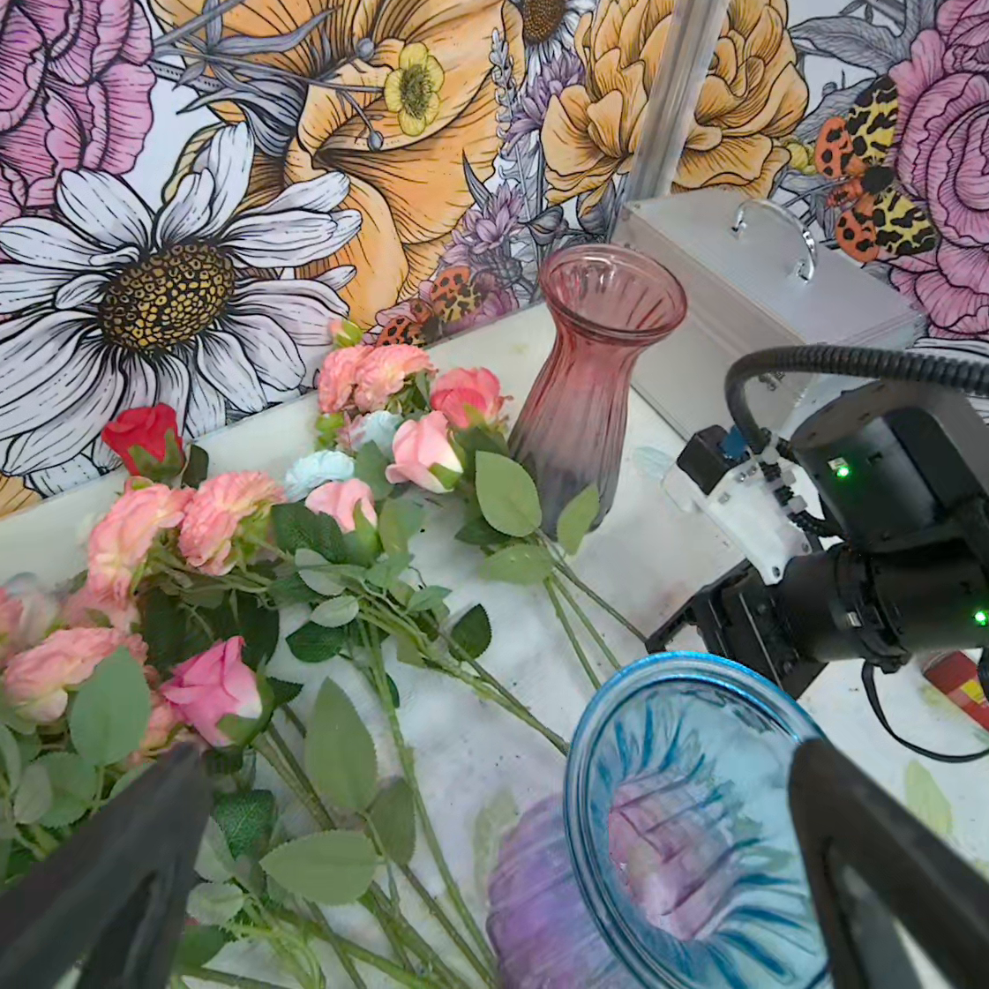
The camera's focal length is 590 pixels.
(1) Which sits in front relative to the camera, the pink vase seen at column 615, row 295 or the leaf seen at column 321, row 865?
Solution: the leaf
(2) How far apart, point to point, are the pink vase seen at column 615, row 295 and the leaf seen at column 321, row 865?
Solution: approximately 352 mm
